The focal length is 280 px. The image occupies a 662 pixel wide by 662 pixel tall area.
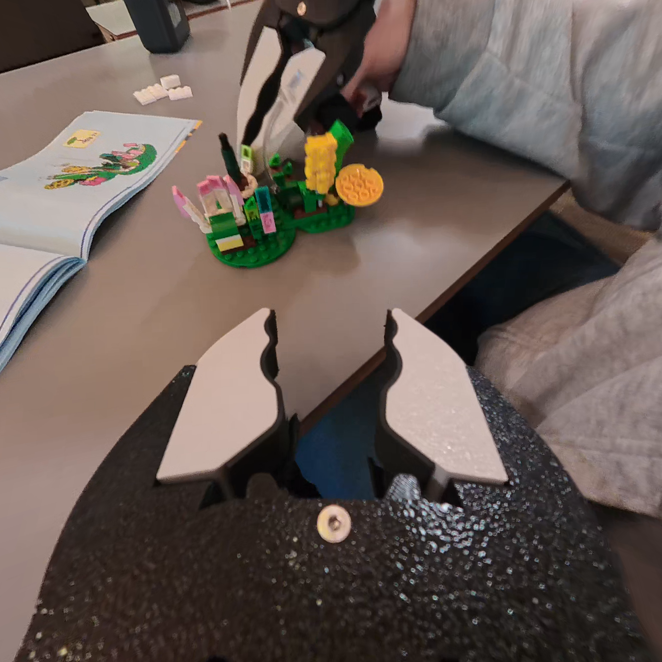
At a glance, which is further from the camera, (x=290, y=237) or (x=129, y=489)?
(x=290, y=237)

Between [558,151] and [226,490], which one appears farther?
[558,151]

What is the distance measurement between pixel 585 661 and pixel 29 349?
0.251m

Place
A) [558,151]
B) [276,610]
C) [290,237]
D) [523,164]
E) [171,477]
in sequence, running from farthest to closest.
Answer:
[523,164]
[558,151]
[290,237]
[171,477]
[276,610]

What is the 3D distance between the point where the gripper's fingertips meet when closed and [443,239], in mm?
115

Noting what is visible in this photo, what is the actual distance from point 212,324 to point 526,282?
1.155 ft

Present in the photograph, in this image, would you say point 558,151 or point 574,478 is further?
point 558,151

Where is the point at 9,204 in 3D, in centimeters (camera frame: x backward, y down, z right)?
(-20.8, -9.5, -24.0)

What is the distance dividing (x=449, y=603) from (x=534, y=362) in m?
0.188

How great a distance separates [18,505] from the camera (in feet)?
0.417

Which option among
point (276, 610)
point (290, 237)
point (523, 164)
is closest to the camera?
point (276, 610)

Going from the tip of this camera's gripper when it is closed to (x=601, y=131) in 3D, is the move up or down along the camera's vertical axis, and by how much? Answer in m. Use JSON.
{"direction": "up", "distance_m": 0.138}

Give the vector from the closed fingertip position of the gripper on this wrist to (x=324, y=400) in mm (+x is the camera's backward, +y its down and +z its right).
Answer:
(-4, 46, -4)

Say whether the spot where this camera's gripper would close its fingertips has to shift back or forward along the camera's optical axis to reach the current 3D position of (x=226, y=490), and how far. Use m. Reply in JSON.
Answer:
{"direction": "back", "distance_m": 0.080}

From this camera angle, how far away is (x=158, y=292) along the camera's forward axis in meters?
0.183

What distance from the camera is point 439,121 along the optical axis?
10.90 inches

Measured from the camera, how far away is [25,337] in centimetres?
16.9

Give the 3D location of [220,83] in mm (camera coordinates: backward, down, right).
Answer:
(-326, -290, -129)

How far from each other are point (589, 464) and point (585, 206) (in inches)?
9.56

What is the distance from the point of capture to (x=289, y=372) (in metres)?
0.156

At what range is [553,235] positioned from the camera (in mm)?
348

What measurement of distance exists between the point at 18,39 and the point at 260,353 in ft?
2.199

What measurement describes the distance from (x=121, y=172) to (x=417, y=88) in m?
0.257

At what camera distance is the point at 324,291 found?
182mm

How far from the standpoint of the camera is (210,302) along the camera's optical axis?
17.9cm

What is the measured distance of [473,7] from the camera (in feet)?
0.608

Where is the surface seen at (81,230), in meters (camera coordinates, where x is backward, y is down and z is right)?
(-0.198, -0.072, -0.178)
